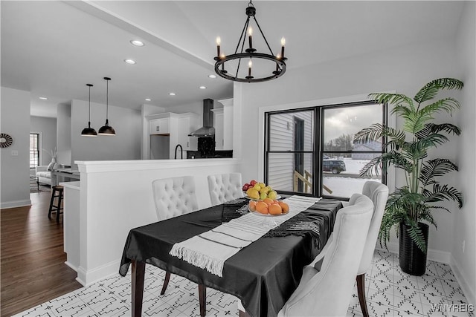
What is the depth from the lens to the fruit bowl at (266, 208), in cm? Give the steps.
Edges: (248, 205), (289, 208)
Physical span across the line of sight ≈ 28.0 cm
Span in the image = sqrt((289 - 248)^2 + (208 - 205)^2) = 41 px
Focal length ≈ 240 px
Distance from the camera = focal length * physical span / span in the image = 240 * 28.0 / 41 = 163.9 cm
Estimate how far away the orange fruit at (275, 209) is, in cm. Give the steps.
Edges: (268, 209), (282, 209)
Physical span across the line of sight ≈ 9.2 cm
Span in the image = 282 - 268 = 14 px
Distance from the camera = focal length * physical span / span in the image = 240 * 9.2 / 14 = 157.7 cm
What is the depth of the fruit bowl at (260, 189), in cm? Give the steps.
Edges: (242, 186), (279, 197)
Physical span across the line of sight ≈ 31.7 cm
Span in the image = sqrt((279 - 242)^2 + (197 - 186)^2) = 39 px
Distance from the camera = focal length * physical span / span in the image = 240 * 31.7 / 39 = 195.1 cm
